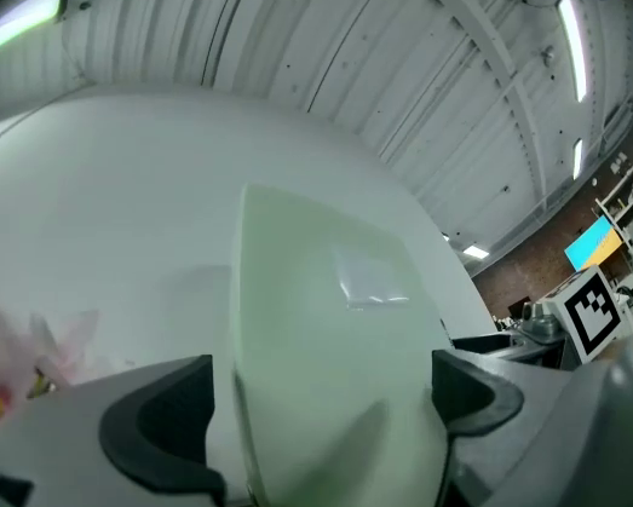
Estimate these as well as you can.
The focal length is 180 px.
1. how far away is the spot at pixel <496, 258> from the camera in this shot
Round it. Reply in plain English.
Its depth is about 4.08 m.
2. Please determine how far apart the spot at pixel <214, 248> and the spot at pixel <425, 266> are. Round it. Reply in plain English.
Around 0.49 m.
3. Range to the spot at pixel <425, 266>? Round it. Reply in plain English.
It's 0.45 m away.
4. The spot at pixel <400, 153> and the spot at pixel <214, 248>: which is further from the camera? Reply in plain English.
The spot at pixel <400, 153>, by depth.
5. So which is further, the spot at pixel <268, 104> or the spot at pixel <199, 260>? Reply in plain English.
That's the spot at pixel <268, 104>.
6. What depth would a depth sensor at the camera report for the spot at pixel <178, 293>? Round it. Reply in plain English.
It's about 0.18 m away.
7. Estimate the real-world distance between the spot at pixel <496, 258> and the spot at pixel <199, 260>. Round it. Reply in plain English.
6.79 m
